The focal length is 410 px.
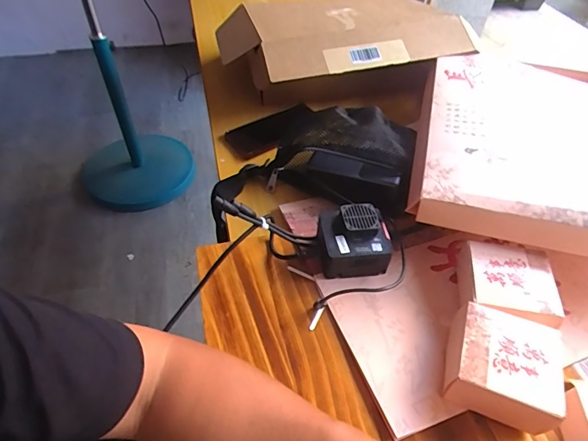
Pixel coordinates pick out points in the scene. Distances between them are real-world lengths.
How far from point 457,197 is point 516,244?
0.092 m

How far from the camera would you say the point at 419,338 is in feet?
1.426

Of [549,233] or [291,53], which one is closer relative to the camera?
[549,233]

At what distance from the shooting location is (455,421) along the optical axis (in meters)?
0.386

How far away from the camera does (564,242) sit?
1.494 ft

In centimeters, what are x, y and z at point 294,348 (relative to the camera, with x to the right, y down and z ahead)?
(0.0, 13.5, 43.1)

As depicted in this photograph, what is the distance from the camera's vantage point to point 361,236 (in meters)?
0.472

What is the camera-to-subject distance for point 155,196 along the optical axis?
5.649 feet

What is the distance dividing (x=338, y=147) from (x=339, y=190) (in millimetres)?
59

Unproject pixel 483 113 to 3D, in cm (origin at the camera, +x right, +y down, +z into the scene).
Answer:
(26.2, -14.8, 56.5)

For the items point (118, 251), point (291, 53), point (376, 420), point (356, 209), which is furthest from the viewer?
point (118, 251)

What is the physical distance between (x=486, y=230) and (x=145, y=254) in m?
1.309

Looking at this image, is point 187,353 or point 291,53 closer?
point 187,353

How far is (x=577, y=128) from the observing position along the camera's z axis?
0.587 m

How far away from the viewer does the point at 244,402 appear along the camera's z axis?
321mm

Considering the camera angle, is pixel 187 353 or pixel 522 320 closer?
pixel 187 353

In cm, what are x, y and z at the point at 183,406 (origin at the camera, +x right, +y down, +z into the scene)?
(-8.5, 14.4, 31.6)

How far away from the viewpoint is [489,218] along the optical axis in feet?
1.513

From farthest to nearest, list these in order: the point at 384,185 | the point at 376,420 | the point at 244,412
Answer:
the point at 384,185 → the point at 376,420 → the point at 244,412

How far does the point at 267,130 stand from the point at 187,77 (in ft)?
5.411

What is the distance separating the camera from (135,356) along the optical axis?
1.068 feet

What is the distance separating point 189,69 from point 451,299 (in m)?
2.003
